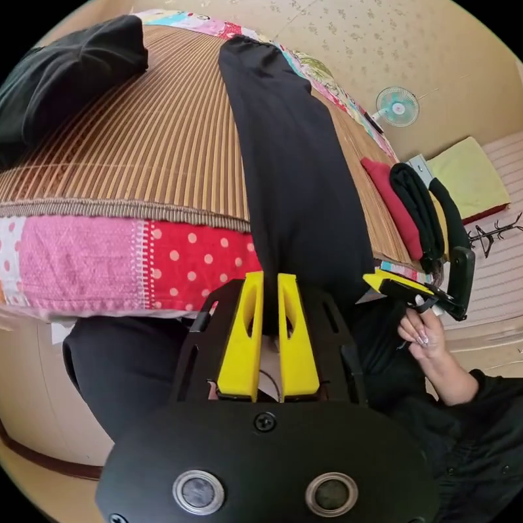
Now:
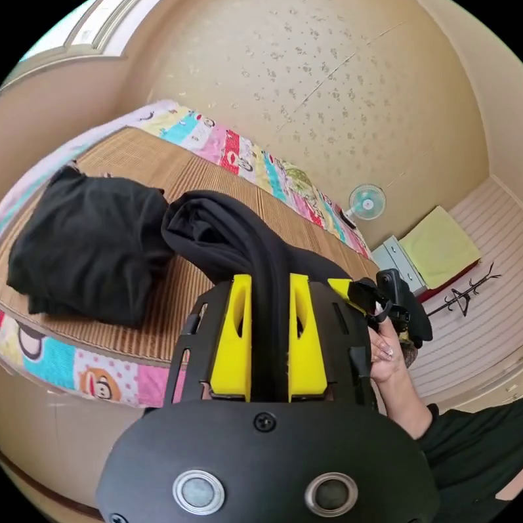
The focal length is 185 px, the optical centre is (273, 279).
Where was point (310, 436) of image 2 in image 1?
on the gripper
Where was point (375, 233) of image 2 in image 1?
[402, 147]
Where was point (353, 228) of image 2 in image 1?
[380, 133]
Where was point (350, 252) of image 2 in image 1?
[381, 151]
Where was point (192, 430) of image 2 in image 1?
on the gripper
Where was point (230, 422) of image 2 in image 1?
on the gripper
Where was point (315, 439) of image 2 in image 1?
on the gripper
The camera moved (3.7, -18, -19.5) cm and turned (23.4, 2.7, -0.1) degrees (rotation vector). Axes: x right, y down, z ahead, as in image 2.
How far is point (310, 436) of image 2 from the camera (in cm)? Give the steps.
In image 1: it moves with the camera, so can't triangulate
Estimated depth ≈ 4.2 cm
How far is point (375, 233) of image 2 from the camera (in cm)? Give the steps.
In image 1: (402, 147)
Lens distortion: too large to triangulate
Estimated depth ≈ 241.9 cm
